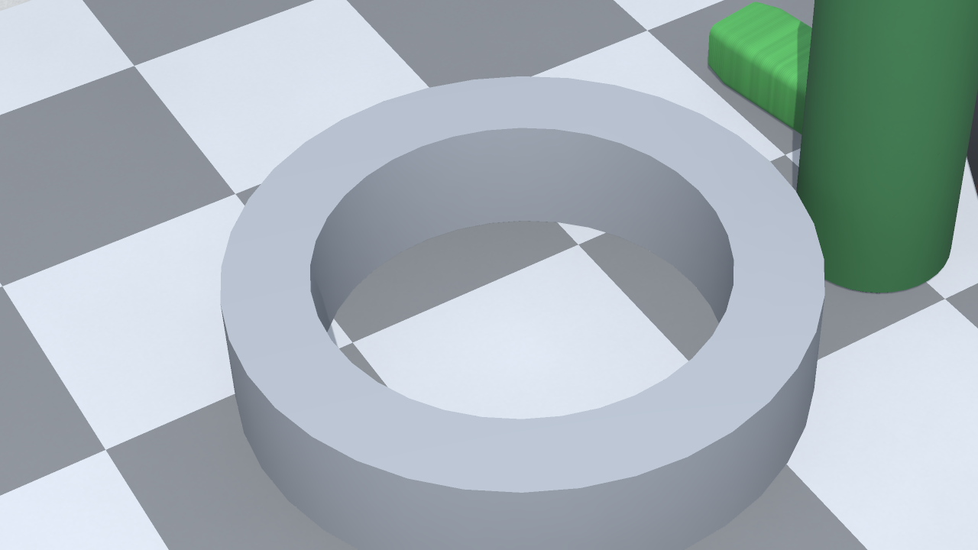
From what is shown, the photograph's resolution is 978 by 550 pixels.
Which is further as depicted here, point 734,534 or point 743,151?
point 743,151

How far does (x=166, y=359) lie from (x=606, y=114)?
9.6 cm

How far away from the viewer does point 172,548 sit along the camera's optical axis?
0.364 metres

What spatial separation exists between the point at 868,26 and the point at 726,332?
0.058 meters

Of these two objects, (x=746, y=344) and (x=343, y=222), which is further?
(x=343, y=222)

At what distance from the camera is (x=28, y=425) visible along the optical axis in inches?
15.20

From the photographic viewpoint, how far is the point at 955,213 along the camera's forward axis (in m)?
0.401

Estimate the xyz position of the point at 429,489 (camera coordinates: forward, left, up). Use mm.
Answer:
(343, 10, -35)

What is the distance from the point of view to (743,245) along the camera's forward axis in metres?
0.380

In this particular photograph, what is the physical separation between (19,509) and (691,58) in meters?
0.178

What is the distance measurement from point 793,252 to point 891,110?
30 mm

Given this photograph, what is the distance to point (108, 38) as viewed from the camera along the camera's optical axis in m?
0.471

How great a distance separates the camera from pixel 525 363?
394 millimetres

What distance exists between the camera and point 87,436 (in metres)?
0.383

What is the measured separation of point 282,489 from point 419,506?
0.116ft

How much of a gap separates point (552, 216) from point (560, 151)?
1.7 centimetres

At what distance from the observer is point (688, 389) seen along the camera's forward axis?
0.355 m

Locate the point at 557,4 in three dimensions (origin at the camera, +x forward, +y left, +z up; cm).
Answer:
(47.5, -1.5, 6.1)

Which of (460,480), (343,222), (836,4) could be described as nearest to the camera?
(460,480)

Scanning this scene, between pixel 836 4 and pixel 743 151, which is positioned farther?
pixel 743 151

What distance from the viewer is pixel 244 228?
38.7cm

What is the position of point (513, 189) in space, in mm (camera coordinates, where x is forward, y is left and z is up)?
(417, -5, 17)

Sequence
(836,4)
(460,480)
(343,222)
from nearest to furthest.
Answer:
(460,480) < (836,4) < (343,222)
